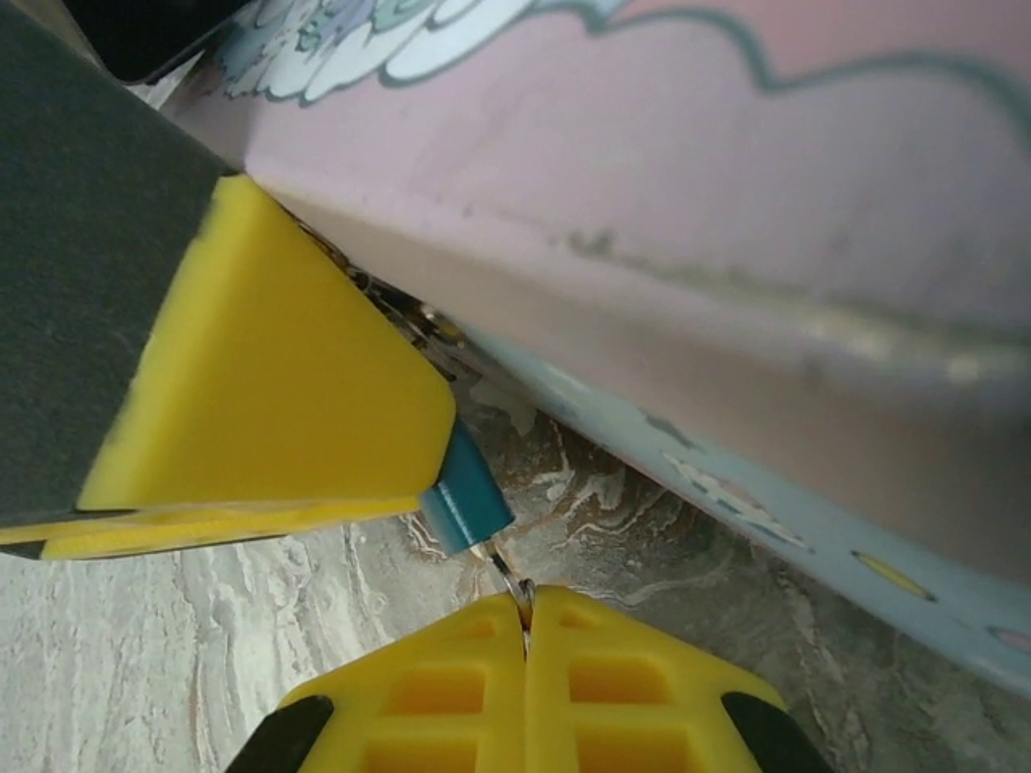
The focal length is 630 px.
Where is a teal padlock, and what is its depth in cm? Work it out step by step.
Pixel: (469, 498)
Edge pixels: (422, 507), (490, 471)
Apparent size = sqrt((490 - 422)^2 + (507 - 471)^2) = 77 px
True size: about 1.0 cm
Distance from the camera = focal length * true size / apparent size = 630 * 1.0 / 77 = 8.2 cm
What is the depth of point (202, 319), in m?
0.06
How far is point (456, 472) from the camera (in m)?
0.08
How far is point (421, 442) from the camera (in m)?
0.08
